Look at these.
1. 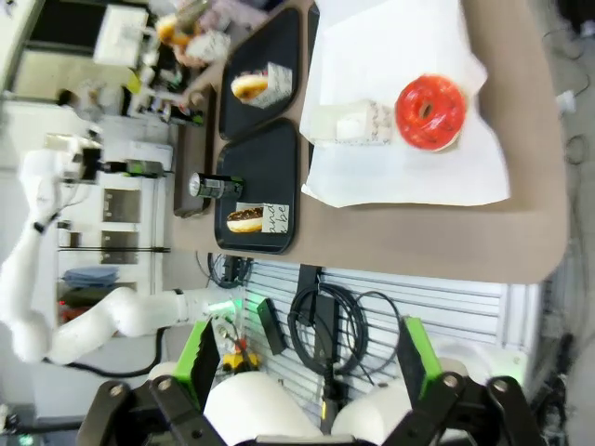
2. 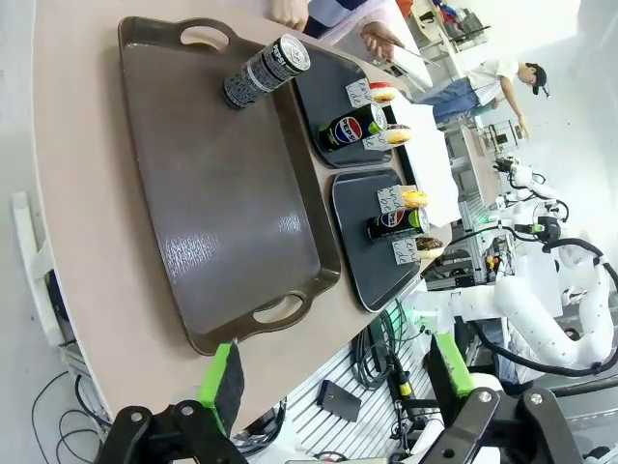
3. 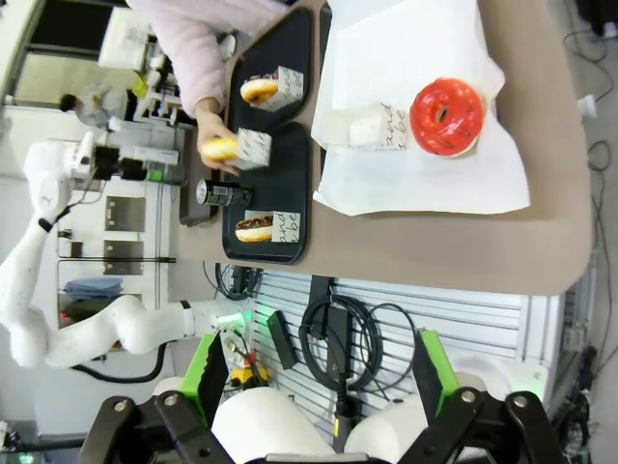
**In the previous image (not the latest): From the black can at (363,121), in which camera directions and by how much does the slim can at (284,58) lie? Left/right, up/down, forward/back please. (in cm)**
Left: 11.7 cm; up: 1.1 cm; back: 19.0 cm.

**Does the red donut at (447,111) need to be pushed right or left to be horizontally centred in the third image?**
Left.

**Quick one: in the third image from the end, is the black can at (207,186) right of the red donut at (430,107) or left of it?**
Left.

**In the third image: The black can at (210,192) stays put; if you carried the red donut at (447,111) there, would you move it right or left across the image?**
Left.

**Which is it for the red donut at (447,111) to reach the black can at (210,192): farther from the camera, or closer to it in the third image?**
Farther.

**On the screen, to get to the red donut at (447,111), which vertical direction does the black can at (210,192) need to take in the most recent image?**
Up.

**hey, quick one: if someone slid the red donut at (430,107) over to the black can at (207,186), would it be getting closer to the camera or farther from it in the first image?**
Farther.

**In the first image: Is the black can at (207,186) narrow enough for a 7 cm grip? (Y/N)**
Y.

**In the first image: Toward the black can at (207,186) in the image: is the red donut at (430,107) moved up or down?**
Down.

